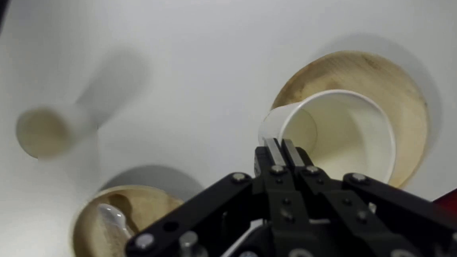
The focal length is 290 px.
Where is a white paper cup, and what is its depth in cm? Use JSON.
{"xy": [52, 126], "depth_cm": 40.1}
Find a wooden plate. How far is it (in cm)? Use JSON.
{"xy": [357, 71], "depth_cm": 44.6}
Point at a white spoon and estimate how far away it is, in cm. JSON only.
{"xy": [112, 216], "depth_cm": 50.3}
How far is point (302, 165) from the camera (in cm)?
13.9
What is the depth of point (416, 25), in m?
0.437
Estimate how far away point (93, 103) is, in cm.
47.7
